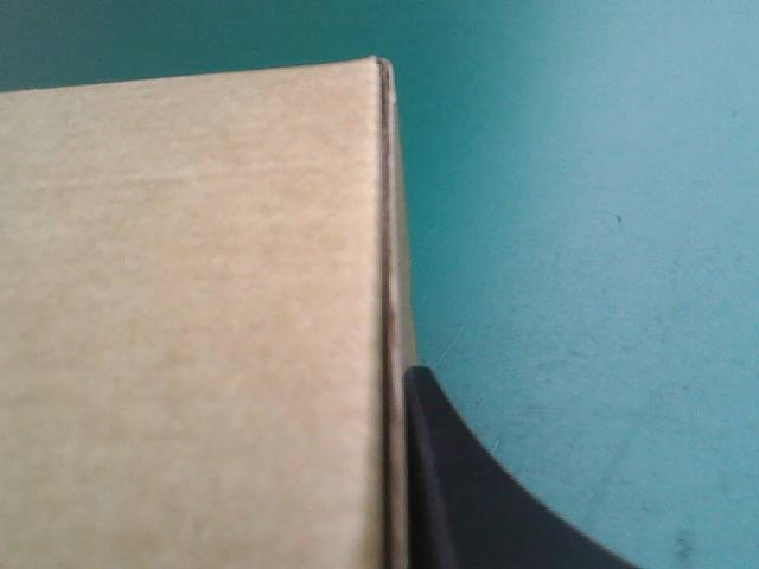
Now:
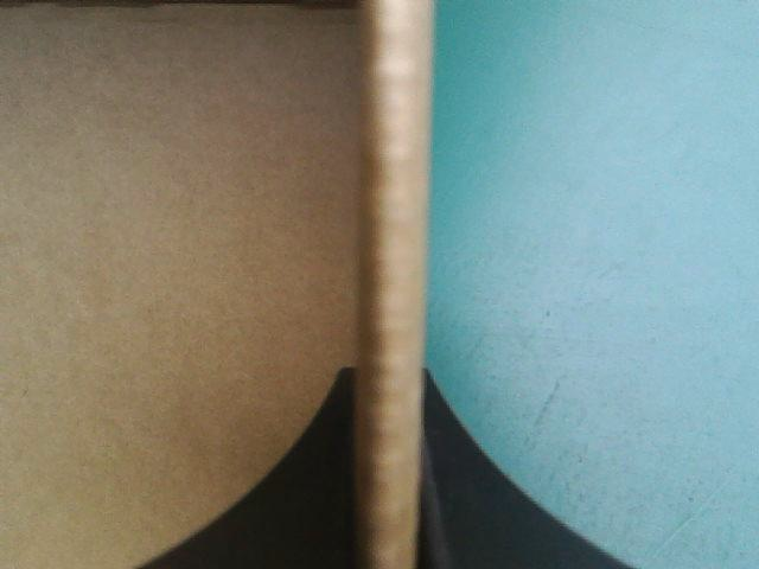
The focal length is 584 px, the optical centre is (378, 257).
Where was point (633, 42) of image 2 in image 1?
out of view
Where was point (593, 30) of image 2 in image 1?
out of view
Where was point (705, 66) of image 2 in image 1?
out of view
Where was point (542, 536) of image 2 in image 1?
on the gripper
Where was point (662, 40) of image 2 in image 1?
out of view
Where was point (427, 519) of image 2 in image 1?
on the gripper
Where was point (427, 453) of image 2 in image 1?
on the gripper
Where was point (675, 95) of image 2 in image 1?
out of view
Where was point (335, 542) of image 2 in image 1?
on the gripper
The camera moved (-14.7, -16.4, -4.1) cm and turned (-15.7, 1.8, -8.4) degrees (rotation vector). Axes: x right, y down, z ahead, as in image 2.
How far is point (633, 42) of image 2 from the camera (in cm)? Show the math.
Same point in image 1: out of view, so can't triangulate
Depth by eye ≈ 38.0 cm
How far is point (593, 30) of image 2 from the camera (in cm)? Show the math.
Same point in image 1: out of view, so can't triangulate
Depth by eye ≈ 38.7 cm
